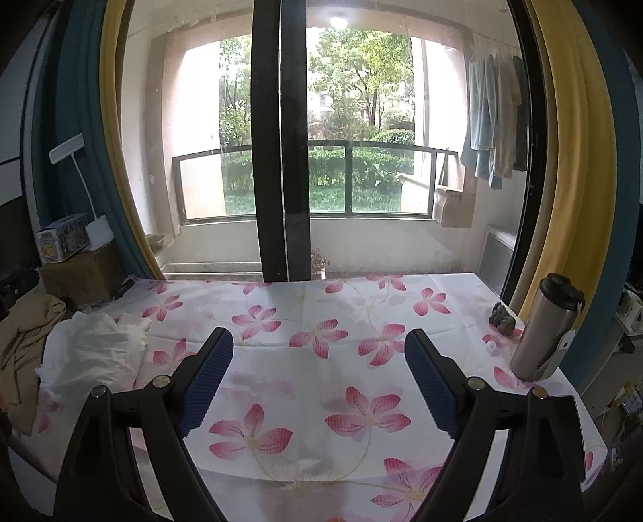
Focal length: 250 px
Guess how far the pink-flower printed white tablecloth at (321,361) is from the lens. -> 0.361 m
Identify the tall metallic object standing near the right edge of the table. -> It is a silver thermos-style flask with a dark lid and handle.
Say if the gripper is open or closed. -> It is open.
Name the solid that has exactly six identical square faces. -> A cube
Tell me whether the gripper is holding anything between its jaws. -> No, there is nothing held between its jaws.
